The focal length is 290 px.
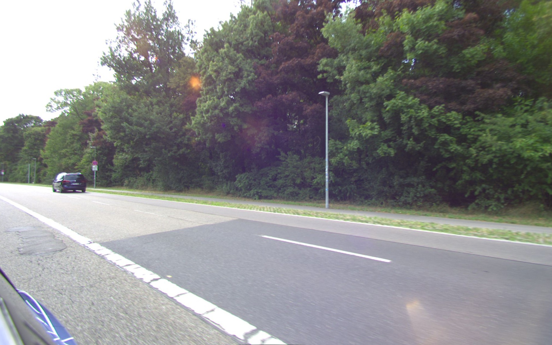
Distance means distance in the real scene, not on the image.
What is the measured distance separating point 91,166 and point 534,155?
4307 cm

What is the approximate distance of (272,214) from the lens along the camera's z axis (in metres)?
10.5

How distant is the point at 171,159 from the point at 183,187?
10.5ft

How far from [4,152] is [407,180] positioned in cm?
10080

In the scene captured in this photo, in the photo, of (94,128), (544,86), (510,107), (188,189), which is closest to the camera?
(510,107)

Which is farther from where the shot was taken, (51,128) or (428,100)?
(51,128)

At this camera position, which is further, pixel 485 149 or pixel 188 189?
pixel 188 189

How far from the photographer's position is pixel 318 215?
9807 mm

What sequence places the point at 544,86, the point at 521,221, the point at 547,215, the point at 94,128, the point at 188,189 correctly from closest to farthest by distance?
the point at 521,221
the point at 547,215
the point at 544,86
the point at 188,189
the point at 94,128

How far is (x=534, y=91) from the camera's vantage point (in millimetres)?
10803

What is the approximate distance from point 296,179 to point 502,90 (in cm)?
1051

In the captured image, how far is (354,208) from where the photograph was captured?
1361cm

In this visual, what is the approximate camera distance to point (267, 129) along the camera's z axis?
1786 cm

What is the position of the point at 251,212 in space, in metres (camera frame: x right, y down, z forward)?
(-0.78, 1.53, 11.15)

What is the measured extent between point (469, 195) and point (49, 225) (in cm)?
1471

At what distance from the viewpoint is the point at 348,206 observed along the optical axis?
14.2 metres

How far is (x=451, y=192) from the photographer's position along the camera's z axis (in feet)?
46.3

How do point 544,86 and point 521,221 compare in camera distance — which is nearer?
point 521,221

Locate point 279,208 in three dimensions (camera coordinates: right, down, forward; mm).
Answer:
(383, 1668, 13465)

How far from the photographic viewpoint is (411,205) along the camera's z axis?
42.2 ft

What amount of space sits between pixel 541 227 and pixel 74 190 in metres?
28.2

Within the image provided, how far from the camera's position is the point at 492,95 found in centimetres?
1014

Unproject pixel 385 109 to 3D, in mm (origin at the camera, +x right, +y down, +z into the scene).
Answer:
(4712, -2469, 11858)
